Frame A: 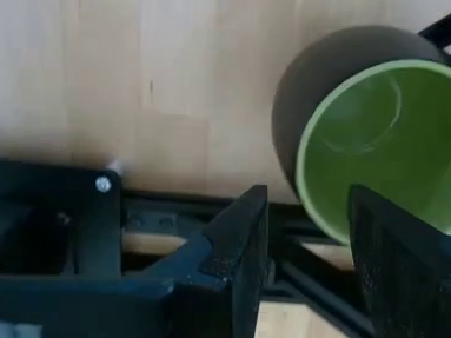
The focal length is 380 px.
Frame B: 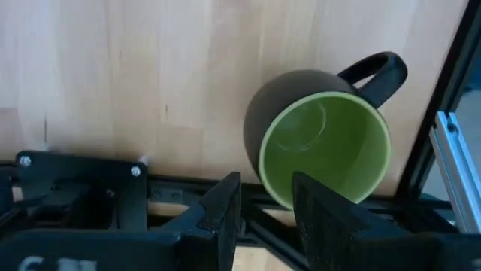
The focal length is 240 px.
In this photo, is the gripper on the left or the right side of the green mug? left
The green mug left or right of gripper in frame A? right
